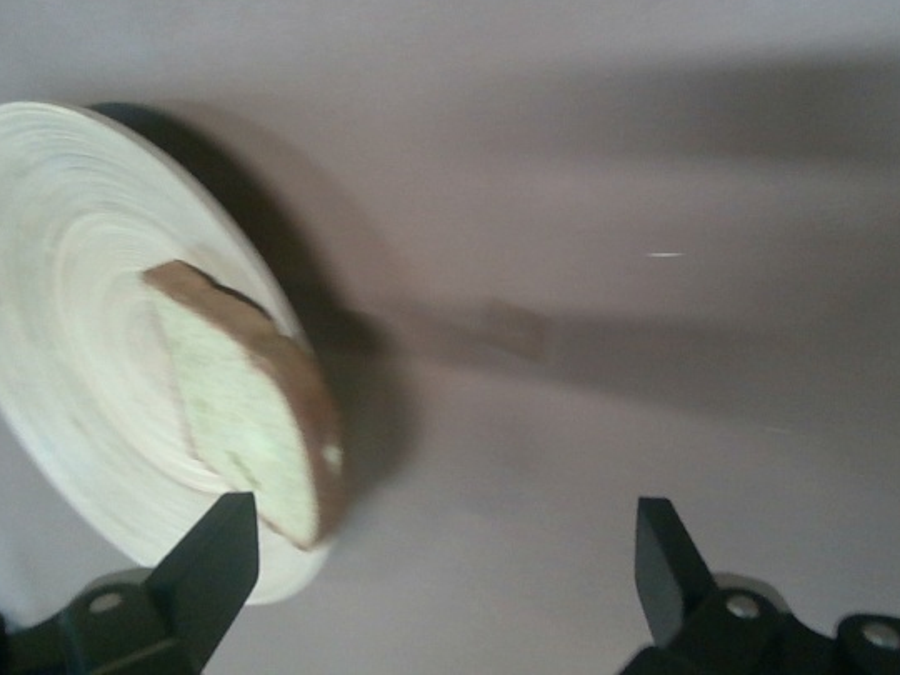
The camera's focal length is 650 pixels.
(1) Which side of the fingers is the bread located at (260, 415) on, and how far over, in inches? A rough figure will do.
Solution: 3 to the left
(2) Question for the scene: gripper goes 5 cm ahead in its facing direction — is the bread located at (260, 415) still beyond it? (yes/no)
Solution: yes
